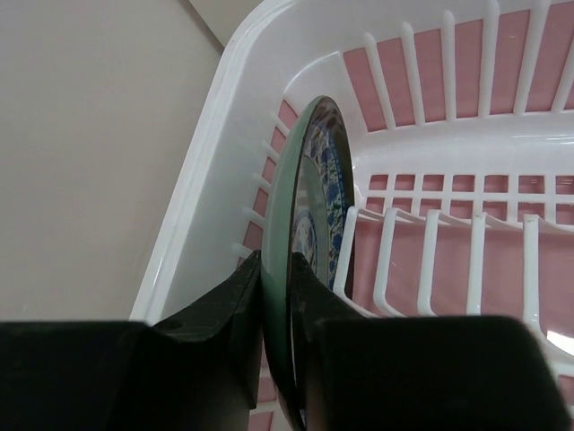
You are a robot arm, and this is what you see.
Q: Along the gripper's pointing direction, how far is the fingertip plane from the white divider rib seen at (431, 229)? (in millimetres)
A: 48 millimetres
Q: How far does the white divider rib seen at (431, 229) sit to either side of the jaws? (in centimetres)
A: Right 9.2 centimetres
